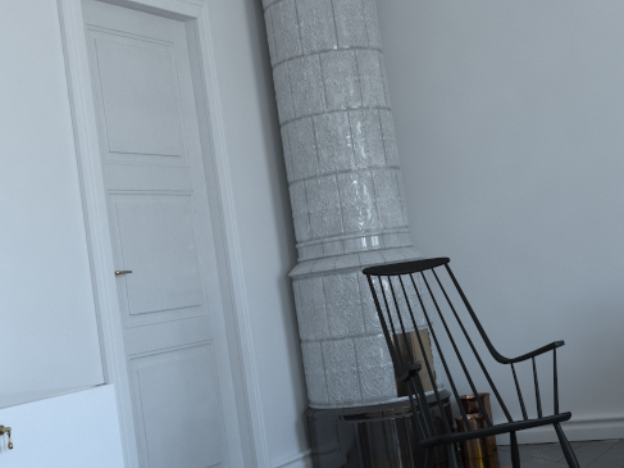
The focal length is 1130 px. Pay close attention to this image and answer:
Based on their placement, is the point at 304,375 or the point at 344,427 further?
the point at 304,375

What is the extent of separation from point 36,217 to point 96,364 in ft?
2.15

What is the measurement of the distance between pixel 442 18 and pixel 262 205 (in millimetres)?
1417

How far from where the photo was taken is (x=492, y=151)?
599 cm

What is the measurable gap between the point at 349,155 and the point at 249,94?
26.1 inches

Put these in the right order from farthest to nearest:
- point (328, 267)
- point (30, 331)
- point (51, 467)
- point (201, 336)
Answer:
point (328, 267) → point (201, 336) → point (30, 331) → point (51, 467)

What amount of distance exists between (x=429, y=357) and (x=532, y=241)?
81 cm

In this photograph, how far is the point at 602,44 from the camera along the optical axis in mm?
5712

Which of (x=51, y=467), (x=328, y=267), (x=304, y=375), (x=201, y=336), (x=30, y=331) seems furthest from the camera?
(x=304, y=375)

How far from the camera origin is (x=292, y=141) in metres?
5.87

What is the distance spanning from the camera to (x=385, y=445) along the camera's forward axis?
18.4 feet

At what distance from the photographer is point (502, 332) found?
5994 mm

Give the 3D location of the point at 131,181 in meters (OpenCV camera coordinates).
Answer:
(-0.81, -0.24, 5.01)

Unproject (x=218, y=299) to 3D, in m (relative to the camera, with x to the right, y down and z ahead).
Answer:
(-0.46, 0.32, 5.50)

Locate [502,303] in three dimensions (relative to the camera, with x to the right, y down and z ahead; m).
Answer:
(1.00, 0.36, 5.99)

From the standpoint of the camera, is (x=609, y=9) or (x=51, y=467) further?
(x=609, y=9)

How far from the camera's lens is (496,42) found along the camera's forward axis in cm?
596

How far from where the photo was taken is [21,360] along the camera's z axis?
13.6ft

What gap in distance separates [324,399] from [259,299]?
0.60 metres

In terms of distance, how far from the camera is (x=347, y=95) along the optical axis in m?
5.75

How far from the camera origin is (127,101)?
5.07 meters

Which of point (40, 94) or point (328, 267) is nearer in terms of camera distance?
point (40, 94)

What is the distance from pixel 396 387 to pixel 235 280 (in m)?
0.96
